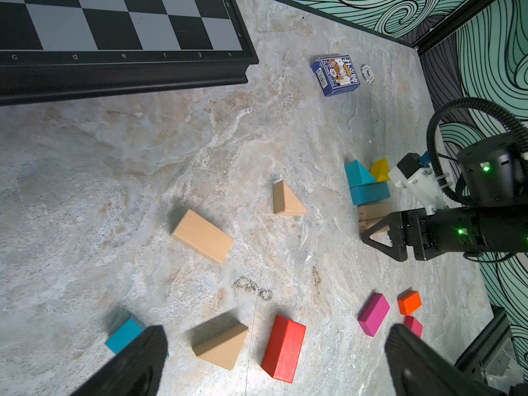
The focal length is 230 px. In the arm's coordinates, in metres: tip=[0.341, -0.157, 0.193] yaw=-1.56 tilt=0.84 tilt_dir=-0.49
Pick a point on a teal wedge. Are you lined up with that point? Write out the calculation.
Teal wedge: at (357, 171)
Where the gripper would land, going straight down: (197, 293)
Offset right in the picture ≈ 0.245 m
Offset up in the picture ≈ 0.172 m
Picture right, in the arm's axes = (cos(yaw), sin(yaw)) = (cos(-1.56), sin(-1.56)) = (0.011, -1.000)
Picture up, in the arm's axes = (-sin(yaw), cos(yaw)) = (1.000, 0.011)
Move = offset right * picture right + offset up * picture up = 0.245 * (0.011, -1.000) + 0.172 * (1.000, 0.011) = (0.175, -0.243) m
New position = tip + move = (0.341, -0.157) + (0.175, -0.243) = (0.516, -0.400) m
Distance to move = sqrt(0.175^2 + (-0.243)^2) = 0.299 m
Lined up (within 0.02 m)? 0.299 >= 0.02, so no
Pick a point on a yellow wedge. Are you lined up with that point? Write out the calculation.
Yellow wedge: at (380, 170)
Where the gripper would land, going straight down: (197, 293)
Offset right in the picture ≈ 0.302 m
Offset up in the picture ≈ 0.185 m
Picture right, in the arm's axes = (cos(yaw), sin(yaw)) = (cos(-1.56), sin(-1.56)) = (0.011, -1.000)
Picture up, in the arm's axes = (-sin(yaw), cos(yaw)) = (1.000, 0.011)
Move = offset right * picture right + offset up * picture up = 0.302 * (0.011, -1.000) + 0.185 * (1.000, 0.011) = (0.188, -0.300) m
New position = tip + move = (0.341, -0.157) + (0.188, -0.300) = (0.529, -0.457) m
Distance to move = sqrt(0.188^2 + (-0.300)^2) = 0.354 m
Lined up (within 0.02 m)? 0.354 >= 0.02, so no
